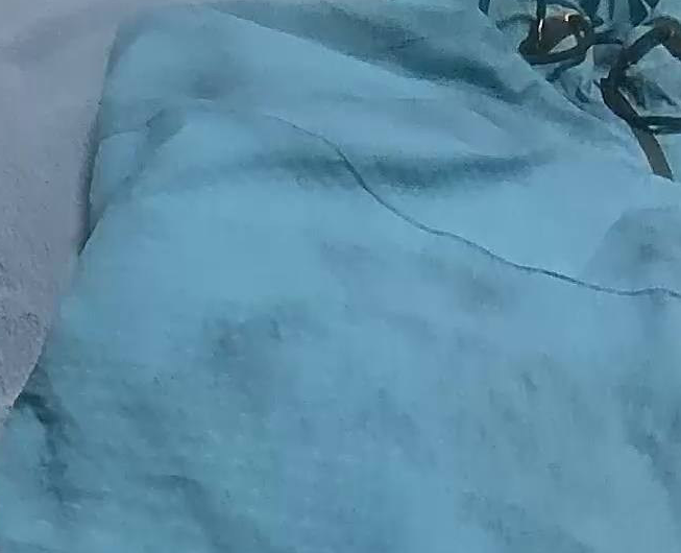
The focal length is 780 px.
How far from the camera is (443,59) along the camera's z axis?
414 mm

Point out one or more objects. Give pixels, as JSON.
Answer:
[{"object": "teal hoodie", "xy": [445, 342]}]

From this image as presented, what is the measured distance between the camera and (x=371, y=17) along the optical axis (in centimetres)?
41.1

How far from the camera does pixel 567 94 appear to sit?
449 mm

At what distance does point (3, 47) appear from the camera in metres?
0.390

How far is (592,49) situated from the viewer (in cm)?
47.5

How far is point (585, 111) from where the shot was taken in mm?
441
